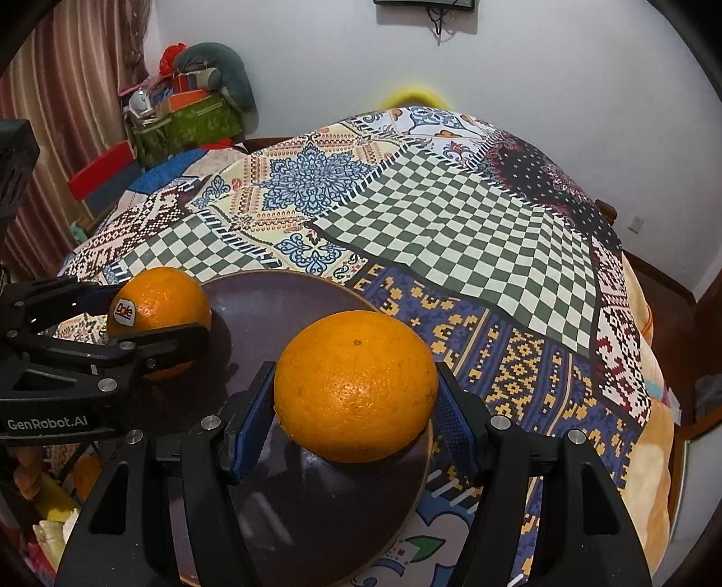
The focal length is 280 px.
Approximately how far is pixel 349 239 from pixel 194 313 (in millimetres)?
150

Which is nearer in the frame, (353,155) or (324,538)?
(324,538)

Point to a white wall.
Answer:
(542, 68)

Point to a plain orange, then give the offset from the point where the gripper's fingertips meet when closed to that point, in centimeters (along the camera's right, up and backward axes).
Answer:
(355,386), offset (0.0, 1.0, 4.7)

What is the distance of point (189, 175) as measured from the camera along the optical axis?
69.7cm

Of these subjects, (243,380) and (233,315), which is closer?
(243,380)

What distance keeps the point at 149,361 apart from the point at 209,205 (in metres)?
0.221

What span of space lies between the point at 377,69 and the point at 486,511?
4.429 ft

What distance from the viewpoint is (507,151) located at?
0.322 m

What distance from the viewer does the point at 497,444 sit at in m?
0.063

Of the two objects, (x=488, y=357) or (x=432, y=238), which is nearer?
(x=488, y=357)

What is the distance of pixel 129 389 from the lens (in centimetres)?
6.9

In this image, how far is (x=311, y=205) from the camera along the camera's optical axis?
27.3cm

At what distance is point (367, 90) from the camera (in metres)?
0.997

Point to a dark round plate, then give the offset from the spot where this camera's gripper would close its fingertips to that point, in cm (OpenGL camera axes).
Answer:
[289, 307], offset (-4.0, 3.1, -3.9)

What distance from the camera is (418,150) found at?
31.7cm

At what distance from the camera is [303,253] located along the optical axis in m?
0.229

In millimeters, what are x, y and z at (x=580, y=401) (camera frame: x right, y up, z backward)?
(139, -62, -119)

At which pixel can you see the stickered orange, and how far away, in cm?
[159, 312], 11.1 cm

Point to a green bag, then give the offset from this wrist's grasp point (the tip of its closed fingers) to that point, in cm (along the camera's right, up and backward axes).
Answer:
[190, 122], offset (-80.0, 90.4, -86.2)

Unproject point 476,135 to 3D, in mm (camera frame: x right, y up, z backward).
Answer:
(187, 248, -340)

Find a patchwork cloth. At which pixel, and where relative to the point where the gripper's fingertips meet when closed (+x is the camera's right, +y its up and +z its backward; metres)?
[451,217], offset (0.094, 0.116, -0.121)

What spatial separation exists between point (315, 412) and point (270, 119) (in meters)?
1.631
